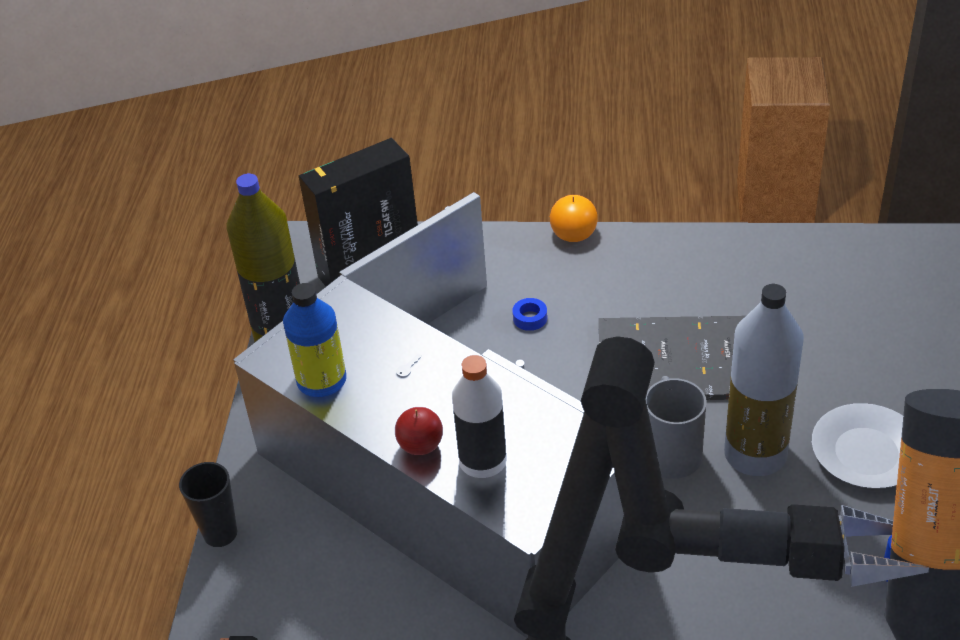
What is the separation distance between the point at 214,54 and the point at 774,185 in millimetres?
1701

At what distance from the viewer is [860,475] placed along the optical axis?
6.407 ft

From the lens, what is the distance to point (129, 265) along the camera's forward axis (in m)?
3.638

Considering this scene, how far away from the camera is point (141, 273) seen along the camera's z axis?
11.854 ft

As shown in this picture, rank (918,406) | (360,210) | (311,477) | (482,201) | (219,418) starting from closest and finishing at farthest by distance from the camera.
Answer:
(918,406), (311,477), (360,210), (219,418), (482,201)

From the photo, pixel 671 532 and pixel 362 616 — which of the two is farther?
pixel 362 616

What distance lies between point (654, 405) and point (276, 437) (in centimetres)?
52.8

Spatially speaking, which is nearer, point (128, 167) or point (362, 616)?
point (362, 616)

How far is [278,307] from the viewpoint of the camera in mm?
2130

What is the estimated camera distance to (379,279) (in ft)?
6.856

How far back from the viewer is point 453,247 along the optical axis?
216.7cm

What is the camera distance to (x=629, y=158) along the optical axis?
150.57 inches

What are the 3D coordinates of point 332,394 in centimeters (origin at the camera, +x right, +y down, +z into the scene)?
(-19.4, 9.8, 187.1)

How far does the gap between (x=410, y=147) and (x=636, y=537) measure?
261.3 cm

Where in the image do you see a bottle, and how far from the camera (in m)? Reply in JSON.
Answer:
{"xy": [262, 256], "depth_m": 2.056}

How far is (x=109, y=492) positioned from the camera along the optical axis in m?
3.104

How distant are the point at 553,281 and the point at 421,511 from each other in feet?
1.967

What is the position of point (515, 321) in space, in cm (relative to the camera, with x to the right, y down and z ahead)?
(5.5, 0.2, 220.7)
